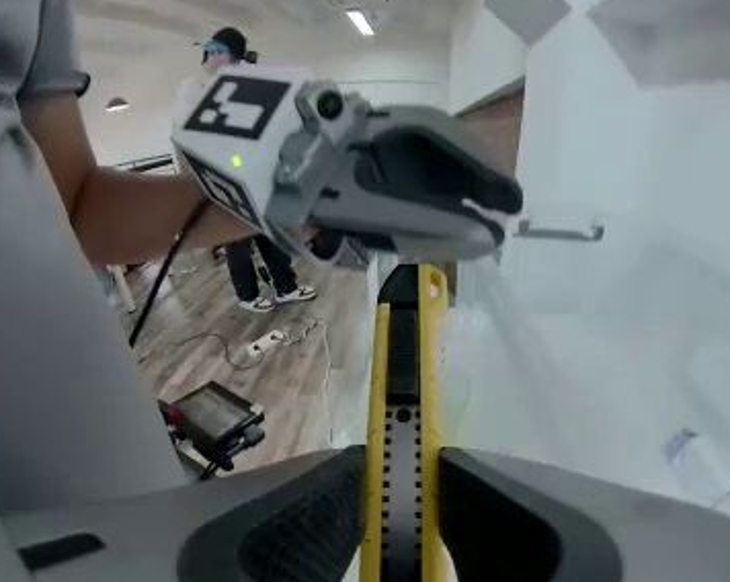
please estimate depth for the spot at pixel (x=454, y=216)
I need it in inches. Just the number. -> 5.7
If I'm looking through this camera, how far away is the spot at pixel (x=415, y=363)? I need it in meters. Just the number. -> 0.124
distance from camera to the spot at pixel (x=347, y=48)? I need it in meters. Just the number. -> 4.647
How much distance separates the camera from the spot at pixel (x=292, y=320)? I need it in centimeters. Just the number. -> 202.7
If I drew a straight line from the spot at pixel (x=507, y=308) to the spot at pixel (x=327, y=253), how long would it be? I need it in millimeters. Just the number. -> 612
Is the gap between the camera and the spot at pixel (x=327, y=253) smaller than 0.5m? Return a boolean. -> true
